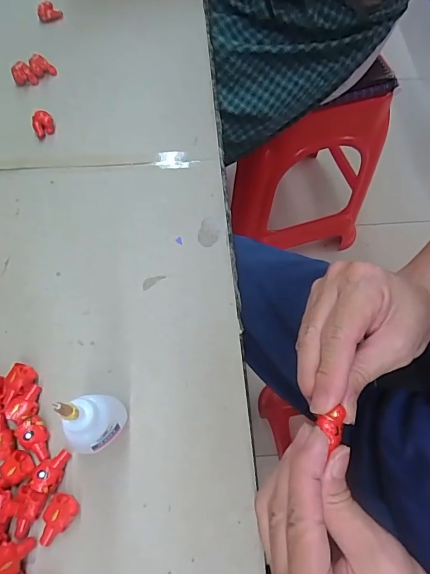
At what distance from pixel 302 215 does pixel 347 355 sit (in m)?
1.143

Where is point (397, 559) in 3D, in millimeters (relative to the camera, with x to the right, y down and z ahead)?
(82, 122, 175)

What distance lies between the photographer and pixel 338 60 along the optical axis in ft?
1.832

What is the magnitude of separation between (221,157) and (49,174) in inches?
5.82

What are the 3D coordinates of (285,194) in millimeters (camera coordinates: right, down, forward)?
(219, -288, 1219)

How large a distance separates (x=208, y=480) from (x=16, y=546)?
112 mm

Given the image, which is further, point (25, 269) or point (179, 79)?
point (179, 79)

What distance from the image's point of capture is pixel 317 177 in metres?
1.203

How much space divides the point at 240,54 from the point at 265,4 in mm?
65

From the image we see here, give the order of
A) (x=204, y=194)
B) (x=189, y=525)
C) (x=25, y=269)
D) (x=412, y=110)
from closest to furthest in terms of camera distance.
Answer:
(x=189, y=525) → (x=25, y=269) → (x=204, y=194) → (x=412, y=110)

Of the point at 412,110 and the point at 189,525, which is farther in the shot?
the point at 412,110

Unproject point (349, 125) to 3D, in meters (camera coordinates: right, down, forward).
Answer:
(0.253, -0.303, 0.734)

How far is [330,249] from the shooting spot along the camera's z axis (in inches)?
43.37

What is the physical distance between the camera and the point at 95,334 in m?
0.277

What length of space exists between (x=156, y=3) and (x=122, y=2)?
40 millimetres

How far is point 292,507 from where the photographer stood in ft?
0.594

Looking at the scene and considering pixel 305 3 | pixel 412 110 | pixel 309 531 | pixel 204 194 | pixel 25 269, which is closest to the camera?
pixel 309 531

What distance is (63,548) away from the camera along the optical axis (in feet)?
0.742

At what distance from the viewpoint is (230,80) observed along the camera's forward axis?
0.547m

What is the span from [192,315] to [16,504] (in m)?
0.153

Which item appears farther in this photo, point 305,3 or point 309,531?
point 305,3

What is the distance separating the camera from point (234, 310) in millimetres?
284

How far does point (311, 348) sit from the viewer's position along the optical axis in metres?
0.217
